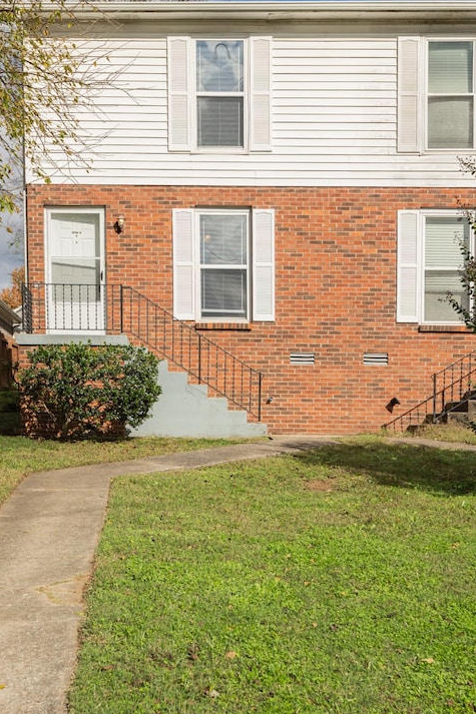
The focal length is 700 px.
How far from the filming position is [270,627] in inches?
139

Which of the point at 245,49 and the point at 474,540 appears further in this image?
the point at 245,49

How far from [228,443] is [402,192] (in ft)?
17.3

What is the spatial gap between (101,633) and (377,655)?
1341 millimetres

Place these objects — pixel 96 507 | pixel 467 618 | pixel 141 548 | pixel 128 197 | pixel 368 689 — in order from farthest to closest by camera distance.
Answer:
1. pixel 128 197
2. pixel 96 507
3. pixel 141 548
4. pixel 467 618
5. pixel 368 689

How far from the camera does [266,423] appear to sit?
11985 millimetres

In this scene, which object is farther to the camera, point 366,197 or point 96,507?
point 366,197

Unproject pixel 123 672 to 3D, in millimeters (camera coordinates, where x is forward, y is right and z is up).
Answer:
(2982, -499, -1381)

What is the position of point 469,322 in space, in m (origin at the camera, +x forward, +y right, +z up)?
(7.21, 2.34, 0.34)

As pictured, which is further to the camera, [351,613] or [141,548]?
[141,548]

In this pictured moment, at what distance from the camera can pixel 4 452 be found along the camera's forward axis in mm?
9217

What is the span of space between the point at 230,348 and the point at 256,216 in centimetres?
230

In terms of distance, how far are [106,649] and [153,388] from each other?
291 inches

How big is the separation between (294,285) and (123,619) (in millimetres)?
9062

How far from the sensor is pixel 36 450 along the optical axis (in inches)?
376

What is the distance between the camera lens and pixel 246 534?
5.37m

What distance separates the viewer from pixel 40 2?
805cm

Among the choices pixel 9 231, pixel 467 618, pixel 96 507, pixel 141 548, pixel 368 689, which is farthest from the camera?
pixel 9 231

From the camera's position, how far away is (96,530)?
5.46 m

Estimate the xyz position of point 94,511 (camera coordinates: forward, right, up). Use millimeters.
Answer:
(6099, -1267, -1365)

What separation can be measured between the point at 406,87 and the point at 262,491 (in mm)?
8339

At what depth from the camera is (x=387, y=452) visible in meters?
9.56

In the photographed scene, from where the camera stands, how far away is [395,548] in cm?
502
